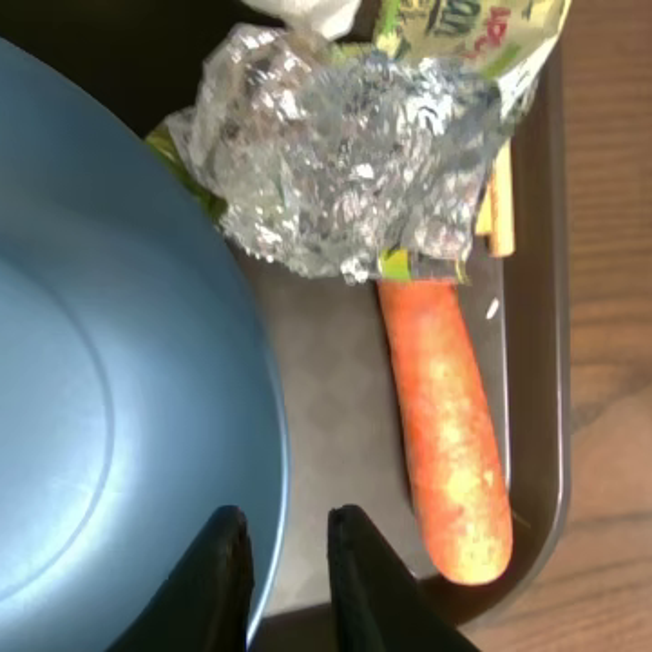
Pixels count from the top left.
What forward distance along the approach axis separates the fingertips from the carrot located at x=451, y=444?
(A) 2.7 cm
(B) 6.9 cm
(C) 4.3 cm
B
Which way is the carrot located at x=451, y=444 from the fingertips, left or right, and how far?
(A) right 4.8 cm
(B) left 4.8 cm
A
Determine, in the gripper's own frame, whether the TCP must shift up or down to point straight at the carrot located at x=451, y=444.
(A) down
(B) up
A
